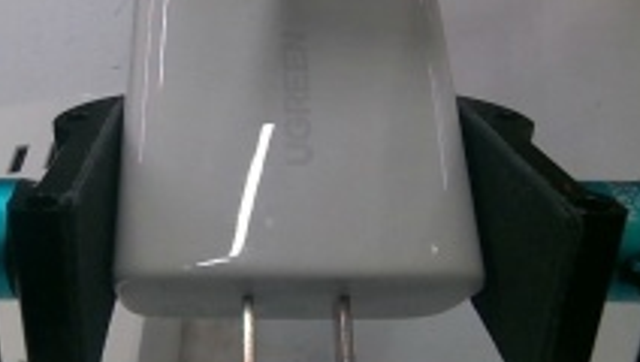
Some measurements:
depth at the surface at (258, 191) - 7.8 cm.
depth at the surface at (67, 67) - 29.6 cm.
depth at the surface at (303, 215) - 7.7 cm.
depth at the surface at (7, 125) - 23.0 cm.
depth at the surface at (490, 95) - 24.7 cm.
